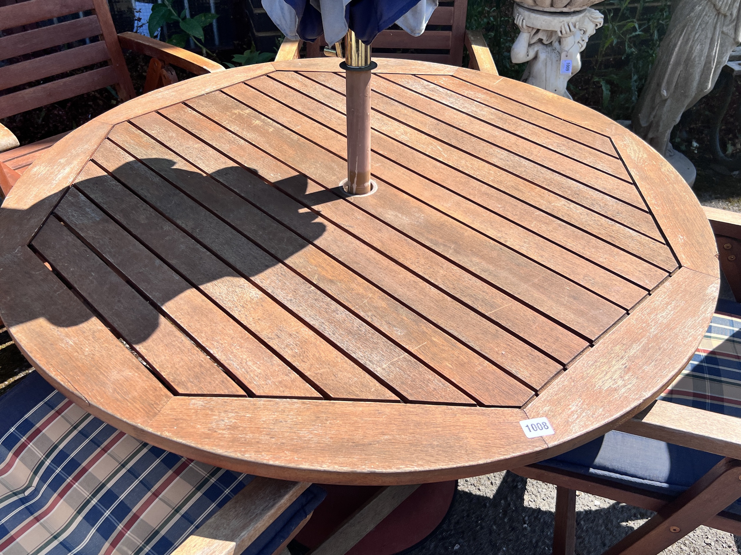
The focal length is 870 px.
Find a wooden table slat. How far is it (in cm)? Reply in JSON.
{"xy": [395, 211], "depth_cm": 144.9}
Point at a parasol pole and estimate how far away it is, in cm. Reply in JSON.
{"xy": [358, 114], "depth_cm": 142.3}
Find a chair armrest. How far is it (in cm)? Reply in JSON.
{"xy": [168, 53], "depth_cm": 193.3}
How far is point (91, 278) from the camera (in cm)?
133.0
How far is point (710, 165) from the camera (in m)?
2.611
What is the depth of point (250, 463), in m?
1.147
